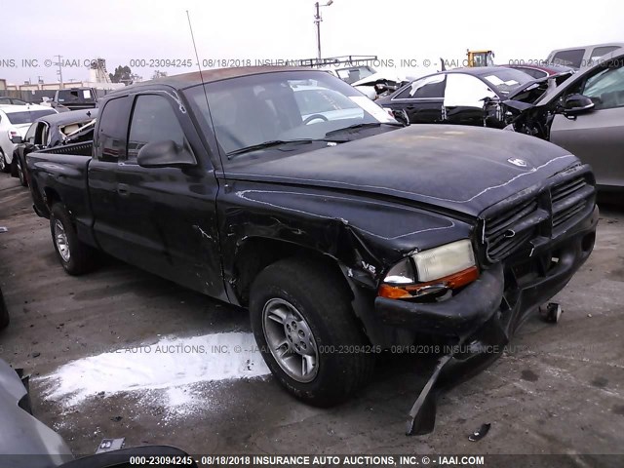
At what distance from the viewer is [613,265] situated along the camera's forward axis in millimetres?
4566

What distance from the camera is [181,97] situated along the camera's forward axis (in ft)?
11.7

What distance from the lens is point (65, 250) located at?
568 centimetres

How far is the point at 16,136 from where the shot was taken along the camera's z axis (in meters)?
10.6

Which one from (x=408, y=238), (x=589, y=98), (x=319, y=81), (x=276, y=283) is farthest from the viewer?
(x=589, y=98)

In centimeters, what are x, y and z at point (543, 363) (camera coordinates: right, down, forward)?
(136, 76, 322)

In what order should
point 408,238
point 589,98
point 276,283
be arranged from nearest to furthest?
1. point 408,238
2. point 276,283
3. point 589,98

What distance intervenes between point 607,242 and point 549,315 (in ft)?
6.33

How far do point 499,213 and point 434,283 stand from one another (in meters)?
0.47

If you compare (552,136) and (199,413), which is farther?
(552,136)

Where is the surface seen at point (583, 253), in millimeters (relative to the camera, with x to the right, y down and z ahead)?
(1643, 121, 3316)

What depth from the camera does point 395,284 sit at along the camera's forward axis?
7.79 feet

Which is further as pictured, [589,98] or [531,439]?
[589,98]

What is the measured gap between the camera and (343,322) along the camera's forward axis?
8.65 feet

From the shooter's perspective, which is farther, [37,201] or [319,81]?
[37,201]

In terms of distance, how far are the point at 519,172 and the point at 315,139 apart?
1.30 metres

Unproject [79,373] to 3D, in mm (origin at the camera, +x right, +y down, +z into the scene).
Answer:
(-1551, 933, 3656)

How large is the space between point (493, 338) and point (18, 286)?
4.85 m

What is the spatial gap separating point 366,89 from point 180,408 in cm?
1113

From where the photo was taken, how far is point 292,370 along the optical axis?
119 inches

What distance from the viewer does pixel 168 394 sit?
3334 millimetres

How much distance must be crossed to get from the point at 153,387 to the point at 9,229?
230 inches

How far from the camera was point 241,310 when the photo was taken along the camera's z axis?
4.40 m
